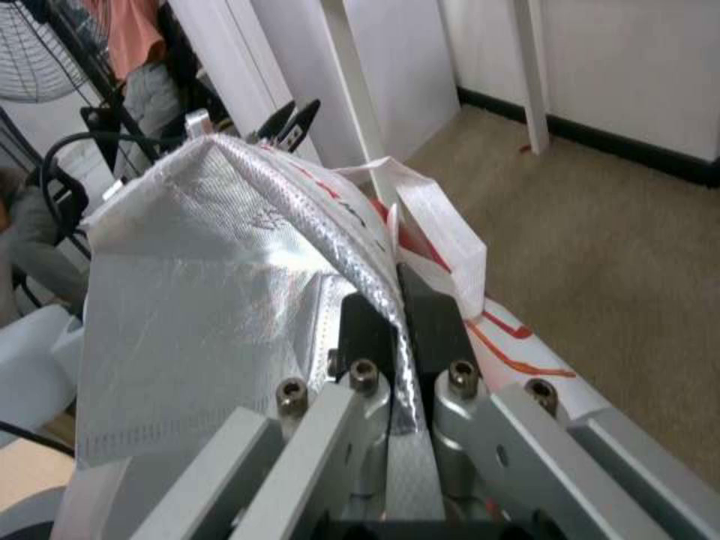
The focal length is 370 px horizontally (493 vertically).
> Guess how far the white strap handle @ (x=442, y=226) is from the lens. Use cm.
20.4
> Estimate the distance that separates the surface at (x=380, y=50) and the white strap handle @ (x=442, y=226). Use cm.
121.8
> How far into the scene is the surface at (x=649, y=262), counting from the camera in cm?
78.1
> Estimate how far from the lens the surface at (x=598, y=269) is. Use cm.
82.9
